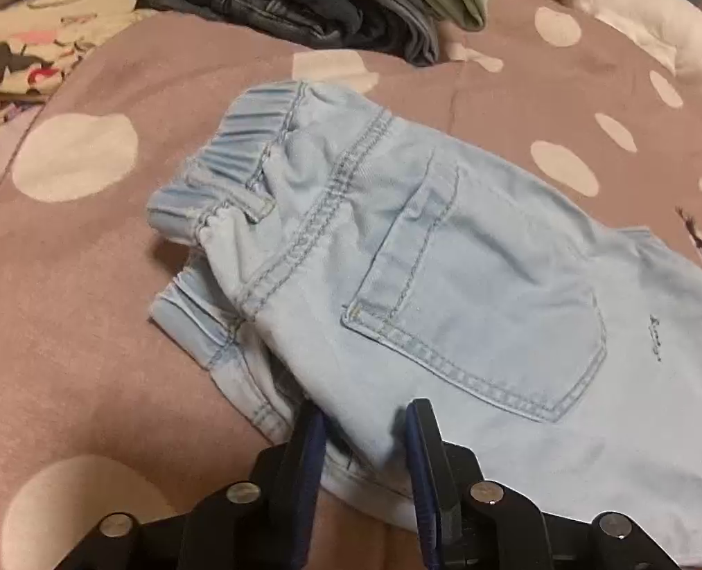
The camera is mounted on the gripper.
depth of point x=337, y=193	153 millimeters
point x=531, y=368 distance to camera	152 millimeters
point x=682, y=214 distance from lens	356 millimeters
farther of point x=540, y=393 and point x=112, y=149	point x=112, y=149
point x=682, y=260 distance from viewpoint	224 millimeters
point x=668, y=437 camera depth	165 millimeters
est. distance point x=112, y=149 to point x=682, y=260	349 millimeters
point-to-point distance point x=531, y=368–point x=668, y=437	104 millimeters
